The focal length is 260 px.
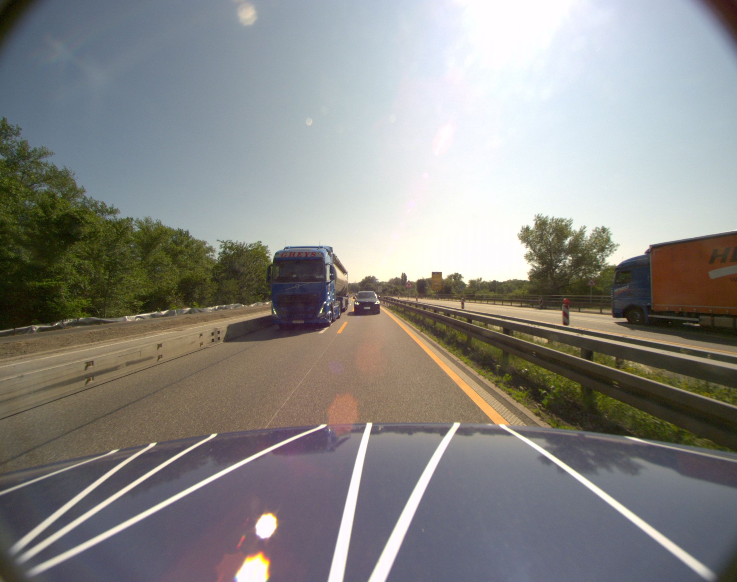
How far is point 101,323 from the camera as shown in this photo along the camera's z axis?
47.5 ft

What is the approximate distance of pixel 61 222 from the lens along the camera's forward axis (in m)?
13.0

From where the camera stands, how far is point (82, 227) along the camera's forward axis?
13.1m

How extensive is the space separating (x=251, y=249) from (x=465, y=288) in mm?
43585

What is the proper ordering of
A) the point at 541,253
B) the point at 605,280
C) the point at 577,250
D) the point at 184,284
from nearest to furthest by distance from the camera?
the point at 184,284 → the point at 577,250 → the point at 605,280 → the point at 541,253

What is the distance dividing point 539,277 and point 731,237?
2597 cm

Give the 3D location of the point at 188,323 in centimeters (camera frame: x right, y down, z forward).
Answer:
(-1021, 166, 1456)

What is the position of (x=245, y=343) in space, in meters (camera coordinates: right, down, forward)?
(-4.46, 1.78, 9.28)

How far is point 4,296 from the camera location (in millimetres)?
11361

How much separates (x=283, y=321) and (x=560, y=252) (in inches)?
1371

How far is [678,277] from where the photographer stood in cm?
1153

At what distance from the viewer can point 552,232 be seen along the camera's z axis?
1297 inches

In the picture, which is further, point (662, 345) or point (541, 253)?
point (541, 253)

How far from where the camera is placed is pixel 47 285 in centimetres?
1206

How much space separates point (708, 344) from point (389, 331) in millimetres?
11500

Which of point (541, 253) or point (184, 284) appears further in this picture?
point (541, 253)

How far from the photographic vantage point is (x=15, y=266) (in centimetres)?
1282

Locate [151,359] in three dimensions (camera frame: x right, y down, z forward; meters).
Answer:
(-4.88, 1.45, 5.78)

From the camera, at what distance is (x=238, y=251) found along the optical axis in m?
34.0

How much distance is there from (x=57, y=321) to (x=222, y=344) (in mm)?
11611

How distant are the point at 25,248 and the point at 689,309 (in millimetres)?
29594

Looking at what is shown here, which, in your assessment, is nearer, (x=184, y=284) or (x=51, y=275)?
(x=51, y=275)

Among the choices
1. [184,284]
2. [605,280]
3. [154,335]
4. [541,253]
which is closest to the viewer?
[154,335]
